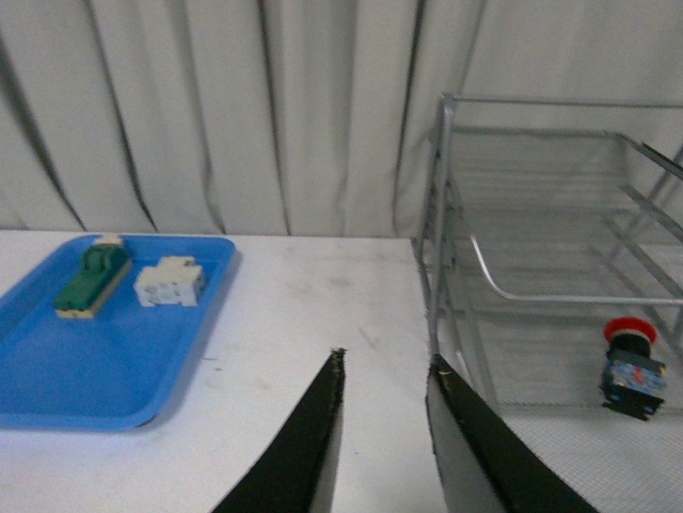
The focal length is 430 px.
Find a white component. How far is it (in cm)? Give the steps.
Pixel: (169, 282)
Edges: (135, 282), (204, 280)
Size in pixels = sqrt((204 - 135)^2 + (282 - 280)^2) = 69 px
Real size ≈ 8.5 cm
Depth = focal length * real size / size in pixels = 430 * 8.5 / 69 = 53.0 cm
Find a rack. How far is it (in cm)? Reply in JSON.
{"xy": [439, 215], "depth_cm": 46.1}
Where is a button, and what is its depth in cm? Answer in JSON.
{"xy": [633, 363], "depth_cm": 32.9}
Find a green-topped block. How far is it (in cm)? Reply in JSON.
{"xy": [95, 278], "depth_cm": 57.0}
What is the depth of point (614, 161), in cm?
59.5
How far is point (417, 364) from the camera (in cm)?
48.4
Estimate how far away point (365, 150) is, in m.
0.601
